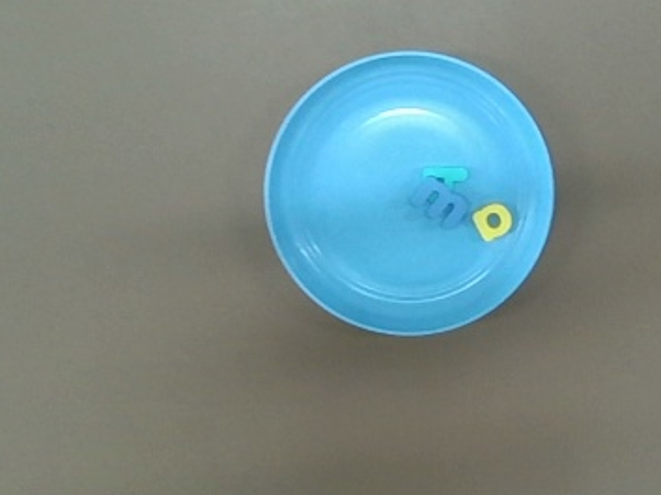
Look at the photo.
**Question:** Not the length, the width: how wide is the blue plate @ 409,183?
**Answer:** Approx. 196mm

